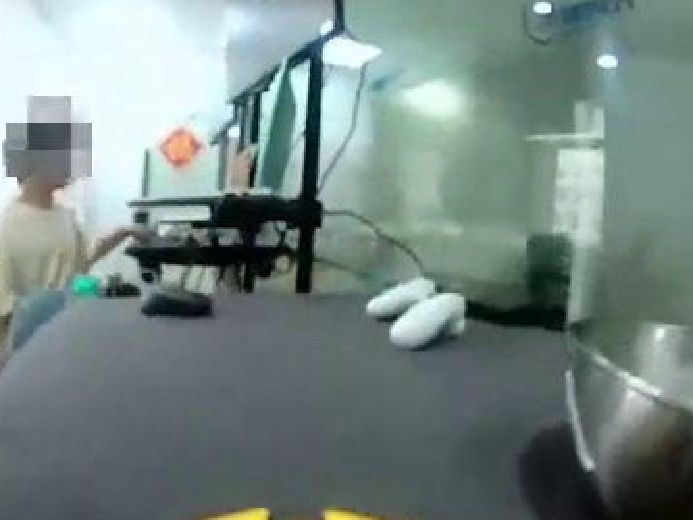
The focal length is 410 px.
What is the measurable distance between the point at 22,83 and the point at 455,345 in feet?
11.906

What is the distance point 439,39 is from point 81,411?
3.210 feet

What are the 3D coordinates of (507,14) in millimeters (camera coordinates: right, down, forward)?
(327, -497, 650)

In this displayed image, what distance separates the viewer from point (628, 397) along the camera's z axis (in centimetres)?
11.4

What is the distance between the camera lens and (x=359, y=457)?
21.3 cm

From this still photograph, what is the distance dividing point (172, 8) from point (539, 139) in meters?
3.474

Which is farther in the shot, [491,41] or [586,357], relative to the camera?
[491,41]

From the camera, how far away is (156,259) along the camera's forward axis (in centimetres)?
158.6

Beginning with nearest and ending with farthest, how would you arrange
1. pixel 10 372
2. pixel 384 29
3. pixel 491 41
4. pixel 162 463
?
1. pixel 162 463
2. pixel 10 372
3. pixel 491 41
4. pixel 384 29

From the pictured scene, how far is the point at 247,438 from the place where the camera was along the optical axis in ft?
0.727

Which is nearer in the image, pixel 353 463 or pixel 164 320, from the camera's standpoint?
pixel 353 463

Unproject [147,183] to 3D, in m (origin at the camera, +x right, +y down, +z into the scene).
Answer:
(-1.786, -0.756, 3.348)

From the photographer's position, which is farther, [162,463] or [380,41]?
[380,41]

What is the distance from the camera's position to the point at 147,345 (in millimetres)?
370

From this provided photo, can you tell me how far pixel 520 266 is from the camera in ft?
2.278

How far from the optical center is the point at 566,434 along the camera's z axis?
249 mm

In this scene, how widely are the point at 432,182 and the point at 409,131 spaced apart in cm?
16.1

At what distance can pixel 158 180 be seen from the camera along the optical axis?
11.206 feet

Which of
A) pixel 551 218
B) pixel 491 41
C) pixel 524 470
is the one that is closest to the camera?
pixel 524 470

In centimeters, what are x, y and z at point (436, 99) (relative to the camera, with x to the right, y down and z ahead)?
(21.5, -38.2, 88.5)

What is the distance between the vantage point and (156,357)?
1.119ft

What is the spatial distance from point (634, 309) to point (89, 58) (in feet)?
12.919

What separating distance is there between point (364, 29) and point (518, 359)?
3.654 feet
